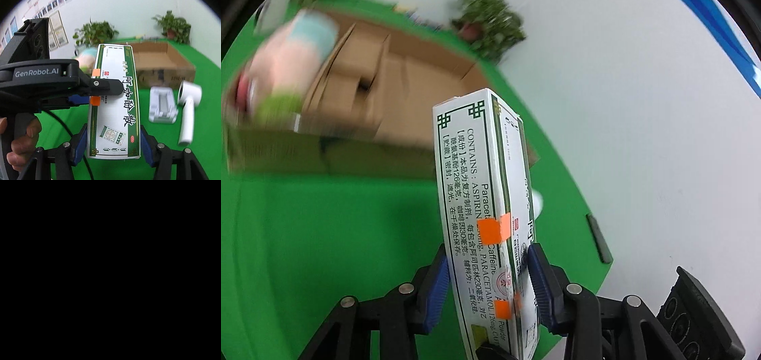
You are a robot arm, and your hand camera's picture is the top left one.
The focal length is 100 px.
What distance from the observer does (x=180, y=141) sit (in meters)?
0.121

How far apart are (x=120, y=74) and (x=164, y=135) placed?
0.453 ft

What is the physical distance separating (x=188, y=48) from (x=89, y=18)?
130.0cm

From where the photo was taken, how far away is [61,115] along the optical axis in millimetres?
244

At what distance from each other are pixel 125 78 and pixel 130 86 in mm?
14

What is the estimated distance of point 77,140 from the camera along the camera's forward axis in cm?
7.8

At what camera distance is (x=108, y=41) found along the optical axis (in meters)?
1.170

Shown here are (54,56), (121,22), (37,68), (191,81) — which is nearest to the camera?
(37,68)

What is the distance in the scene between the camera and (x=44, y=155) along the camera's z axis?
0.054 metres

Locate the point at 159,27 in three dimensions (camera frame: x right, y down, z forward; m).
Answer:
(0.622, -0.840, 0.957)

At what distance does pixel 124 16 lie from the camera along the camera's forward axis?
1.011 metres

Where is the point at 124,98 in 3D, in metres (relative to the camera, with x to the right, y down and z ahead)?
(0.018, 0.010, 0.119)

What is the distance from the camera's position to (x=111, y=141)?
94mm

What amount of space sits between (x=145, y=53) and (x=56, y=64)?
519 millimetres

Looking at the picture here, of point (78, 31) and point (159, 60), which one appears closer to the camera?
point (159, 60)

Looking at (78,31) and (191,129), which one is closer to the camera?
(191,129)

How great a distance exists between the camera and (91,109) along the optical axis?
112mm

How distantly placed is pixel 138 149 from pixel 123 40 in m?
1.203

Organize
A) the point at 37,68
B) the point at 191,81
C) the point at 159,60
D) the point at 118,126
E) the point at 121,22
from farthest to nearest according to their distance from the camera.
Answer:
the point at 121,22
the point at 159,60
the point at 191,81
the point at 118,126
the point at 37,68

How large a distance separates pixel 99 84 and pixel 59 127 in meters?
0.193

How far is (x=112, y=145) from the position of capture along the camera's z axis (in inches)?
3.62

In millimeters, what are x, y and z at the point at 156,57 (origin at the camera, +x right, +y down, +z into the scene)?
(224, -163, 423)

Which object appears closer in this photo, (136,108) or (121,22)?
(136,108)
